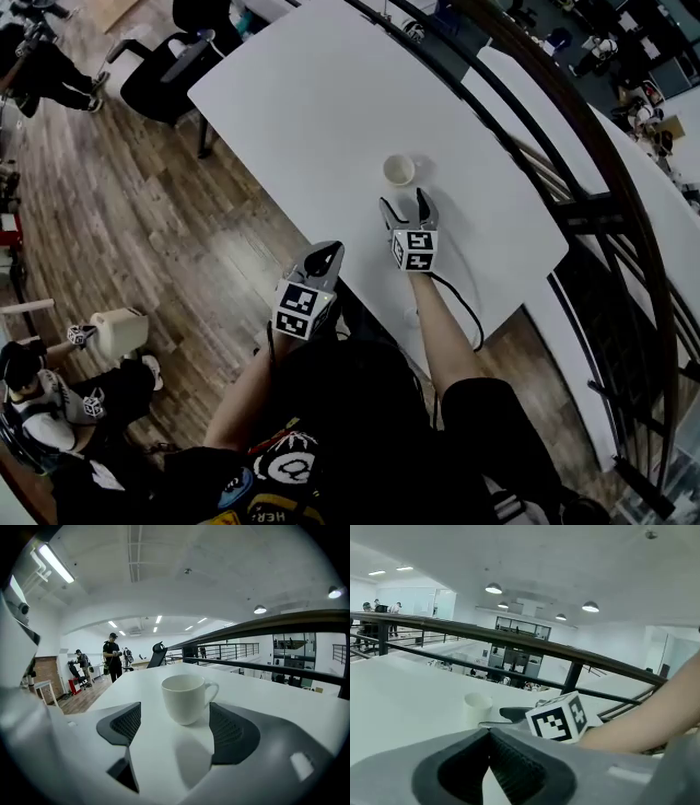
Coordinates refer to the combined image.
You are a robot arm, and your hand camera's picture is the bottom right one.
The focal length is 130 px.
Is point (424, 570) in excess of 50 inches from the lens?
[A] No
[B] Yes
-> B
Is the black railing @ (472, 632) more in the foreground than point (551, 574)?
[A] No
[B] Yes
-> B
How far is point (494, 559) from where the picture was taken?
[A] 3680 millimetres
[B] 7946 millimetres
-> A
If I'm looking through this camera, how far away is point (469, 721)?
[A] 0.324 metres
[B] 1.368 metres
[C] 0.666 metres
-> A
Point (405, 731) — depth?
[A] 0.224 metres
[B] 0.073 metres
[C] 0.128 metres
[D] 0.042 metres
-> A
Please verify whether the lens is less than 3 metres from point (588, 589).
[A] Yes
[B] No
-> B
